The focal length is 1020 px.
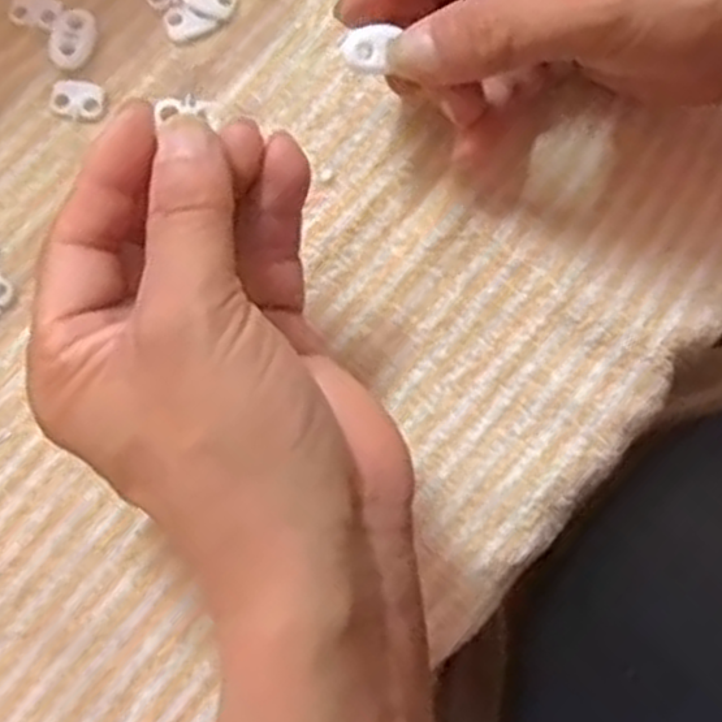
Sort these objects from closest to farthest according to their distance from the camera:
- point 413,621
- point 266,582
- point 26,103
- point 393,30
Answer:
point 266,582 < point 413,621 < point 393,30 < point 26,103

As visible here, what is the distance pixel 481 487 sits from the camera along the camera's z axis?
339 mm

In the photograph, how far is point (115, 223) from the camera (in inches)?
10.77

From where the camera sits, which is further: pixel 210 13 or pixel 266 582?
pixel 210 13

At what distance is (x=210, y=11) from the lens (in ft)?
1.147

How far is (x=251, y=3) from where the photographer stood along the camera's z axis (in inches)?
13.95

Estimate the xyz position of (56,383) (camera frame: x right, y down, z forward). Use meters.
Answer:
(-0.078, 0.005, 0.264)

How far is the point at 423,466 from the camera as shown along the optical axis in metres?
0.339

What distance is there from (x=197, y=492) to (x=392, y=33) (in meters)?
0.157

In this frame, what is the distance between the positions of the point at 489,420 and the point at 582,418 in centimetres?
3.0

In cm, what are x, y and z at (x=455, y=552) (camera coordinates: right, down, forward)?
(3.0, 5.9, 33.6)

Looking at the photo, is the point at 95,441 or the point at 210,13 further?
the point at 210,13

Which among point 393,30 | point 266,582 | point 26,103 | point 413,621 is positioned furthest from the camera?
point 26,103

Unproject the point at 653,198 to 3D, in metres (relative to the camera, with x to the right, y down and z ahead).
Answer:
(0.102, -0.057, 0.355)

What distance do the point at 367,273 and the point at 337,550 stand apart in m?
0.124

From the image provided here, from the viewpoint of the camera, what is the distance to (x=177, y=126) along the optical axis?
10.56 inches

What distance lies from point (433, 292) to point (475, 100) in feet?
0.216

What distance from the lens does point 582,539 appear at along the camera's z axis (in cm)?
38.1

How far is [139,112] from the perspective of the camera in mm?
272

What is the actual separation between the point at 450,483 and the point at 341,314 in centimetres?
6.5

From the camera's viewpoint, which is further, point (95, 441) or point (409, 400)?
point (409, 400)

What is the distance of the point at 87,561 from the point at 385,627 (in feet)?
0.382

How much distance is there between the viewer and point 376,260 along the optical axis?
346 mm
